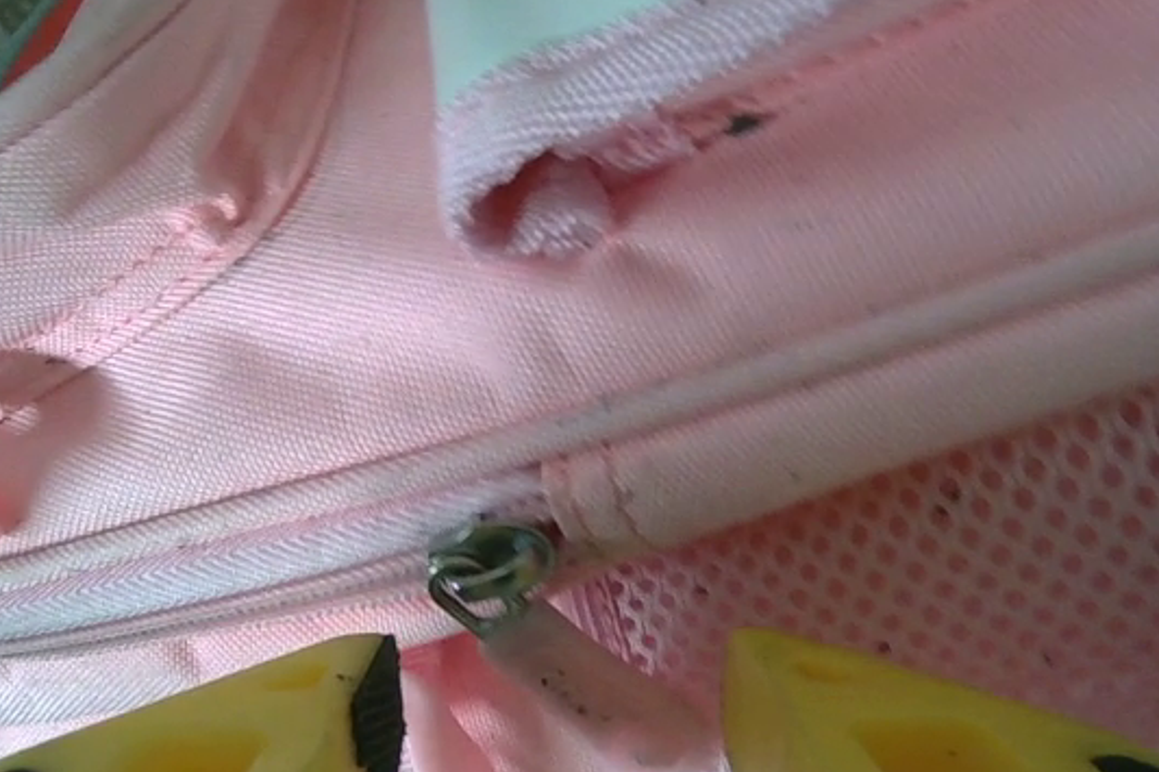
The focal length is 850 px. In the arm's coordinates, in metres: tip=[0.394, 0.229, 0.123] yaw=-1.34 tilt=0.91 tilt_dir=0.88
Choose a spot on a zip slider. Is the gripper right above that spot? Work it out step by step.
Zip slider: at (490, 570)
Spot straight below the gripper: (558, 670)
Offset right in the picture ≈ -0.005 m
Offset up in the picture ≈ 0.011 m
Picture right, in the arm's axes = (cos(yaw), sin(yaw)) = (cos(-1.34), sin(-1.34)) = (0.229, -0.973)
Picture up, in the arm's axes = (-sin(yaw), cos(yaw)) = (0.973, 0.229)
Move = offset right × picture right + offset up × picture up = -0.005 × (0.229, -0.973) + 0.011 × (0.973, 0.229) = (0.010, 0.007) m
New position = tip + move = (0.394, 0.229) + (0.010, 0.007) = (0.404, 0.236) m
Length of the move = √(0.010² + 0.007²) = 0.012 m
Lined up (within 0.02 m)? 0.012 < 0.02, so yes
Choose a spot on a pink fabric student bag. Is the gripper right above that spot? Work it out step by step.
Pink fabric student bag: at (233, 314)
Spot straight below the gripper: (558, 670)
Offset right in the picture ≈ -0.036 m
Offset up in the picture ≈ 0.042 m
Picture right, in the arm's axes = (cos(yaw), sin(yaw)) = (cos(-1.34), sin(-1.34)) = (0.229, -0.973)
Picture up, in the arm's axes = (-sin(yaw), cos(yaw)) = (0.973, 0.229)
Move = offset right × picture right + offset up × picture up = -0.036 × (0.229, -0.973) + 0.042 × (0.973, 0.229) = (0.033, 0.045) m
New position = tip + move = (0.394, 0.229) + (0.033, 0.045) = (0.427, 0.274) m
Length of the move = √(0.033² + 0.045²) = 0.056 m
Lined up (within 0.02 m)? 0.056 ≥ 0.02, so no
